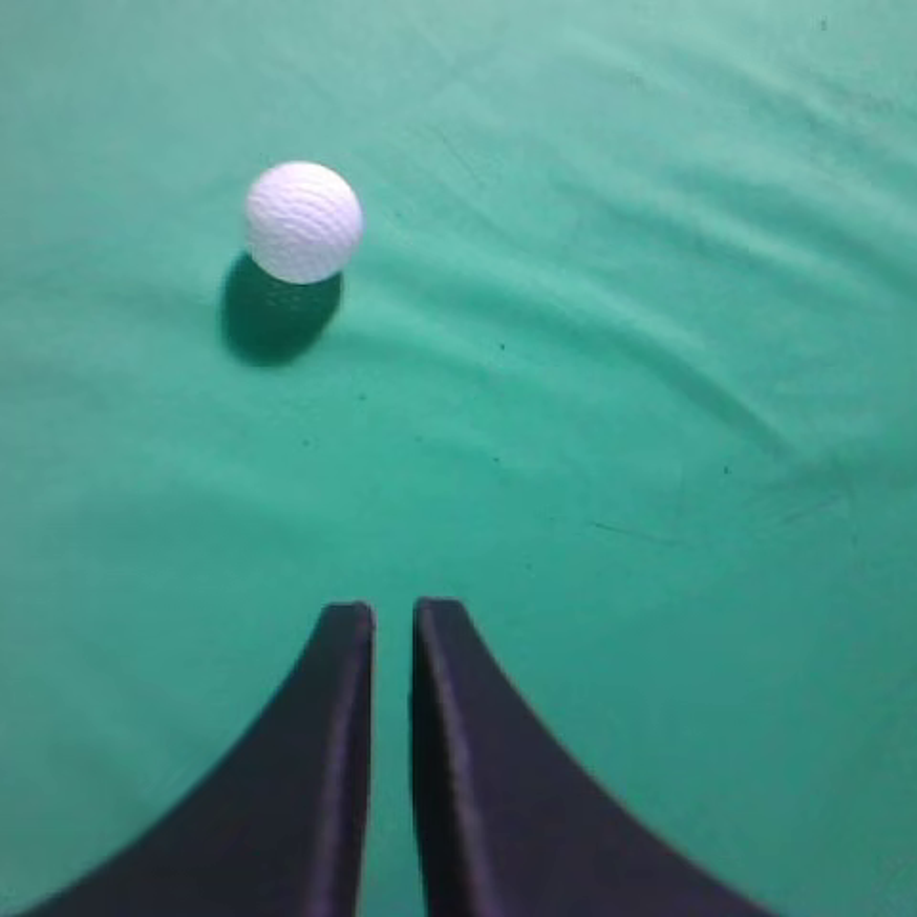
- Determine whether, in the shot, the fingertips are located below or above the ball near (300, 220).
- Below.
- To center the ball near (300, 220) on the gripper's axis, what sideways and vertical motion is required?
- 3.0 centimetres left / 2.6 centimetres up.
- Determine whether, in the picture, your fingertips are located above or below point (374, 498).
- Below.
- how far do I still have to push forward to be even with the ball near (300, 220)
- 20.7 centimetres.
